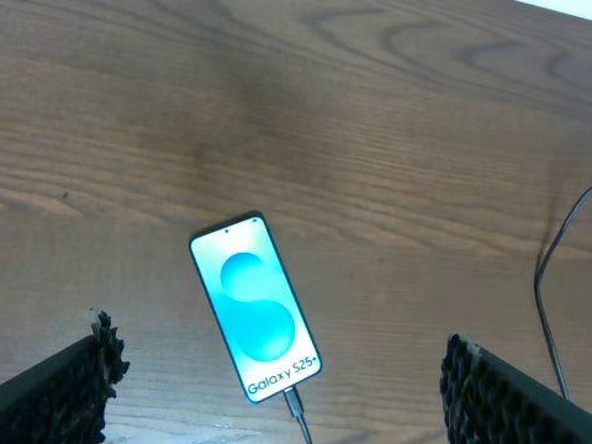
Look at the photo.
Q1. need distance the spot at x=343, y=52 to the spot at x=263, y=189
a) 0.078 m b) 0.050 m c) 0.122 m d) 0.192 m
A1. d

Q2. need distance the spot at x=396, y=294 to the spot at x=358, y=193
a) 0.067 m b) 0.112 m c) 0.040 m
A2. b

Q3. need distance the spot at x=114, y=137 to the spot at x=260, y=180
a) 0.082 m b) 0.026 m c) 0.046 m d) 0.145 m
A3. d

Q4. From the camera's viewpoint, is the spot at x=343, y=52 closer in than the spot at x=114, y=137?
a) Yes b) No
A4. b

Q5. What's the camera's distance to the spot at x=260, y=180?
a) 0.400 m b) 0.802 m
A5. a

